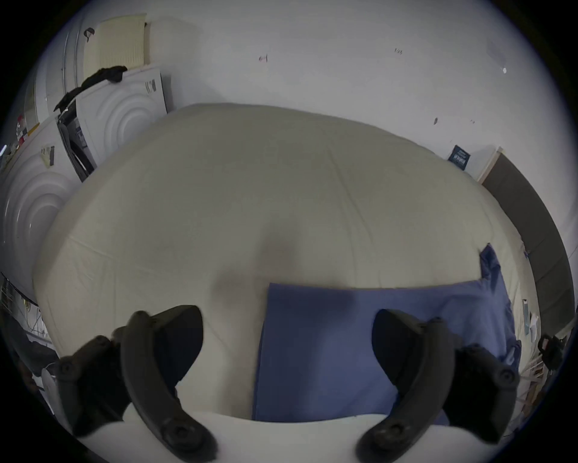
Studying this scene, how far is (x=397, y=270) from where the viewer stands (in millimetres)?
203

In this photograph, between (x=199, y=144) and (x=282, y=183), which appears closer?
(x=282, y=183)

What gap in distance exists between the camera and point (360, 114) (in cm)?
69.7

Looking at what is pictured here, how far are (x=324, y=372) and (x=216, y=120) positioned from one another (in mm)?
714

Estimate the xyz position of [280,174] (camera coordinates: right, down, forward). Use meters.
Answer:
(-0.017, -0.107, 0.301)

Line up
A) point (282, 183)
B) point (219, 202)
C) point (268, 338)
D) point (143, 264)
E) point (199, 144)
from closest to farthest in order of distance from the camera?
point (268, 338), point (143, 264), point (219, 202), point (282, 183), point (199, 144)

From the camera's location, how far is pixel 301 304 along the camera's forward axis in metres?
0.17

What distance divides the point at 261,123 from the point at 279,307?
540 millimetres

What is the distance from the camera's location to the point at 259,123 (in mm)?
473

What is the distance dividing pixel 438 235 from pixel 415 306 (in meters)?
0.18

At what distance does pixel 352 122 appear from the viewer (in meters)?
0.63

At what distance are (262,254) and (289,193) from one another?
117 millimetres

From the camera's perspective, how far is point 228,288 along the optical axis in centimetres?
17.1

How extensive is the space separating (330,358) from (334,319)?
4.1 centimetres

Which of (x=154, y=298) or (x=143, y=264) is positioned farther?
(x=143, y=264)

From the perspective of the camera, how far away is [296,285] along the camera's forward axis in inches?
7.18

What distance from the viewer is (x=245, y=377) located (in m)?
0.12

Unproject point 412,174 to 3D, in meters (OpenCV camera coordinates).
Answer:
(0.355, -0.167, 0.390)

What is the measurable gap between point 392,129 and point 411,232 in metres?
0.80

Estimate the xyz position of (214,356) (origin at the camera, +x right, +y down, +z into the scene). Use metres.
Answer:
(-0.073, 0.121, 0.127)

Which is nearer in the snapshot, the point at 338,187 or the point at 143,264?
the point at 143,264

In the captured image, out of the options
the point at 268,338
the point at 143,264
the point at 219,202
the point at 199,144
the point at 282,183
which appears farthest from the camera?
the point at 199,144

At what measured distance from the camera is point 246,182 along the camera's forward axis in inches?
10.94
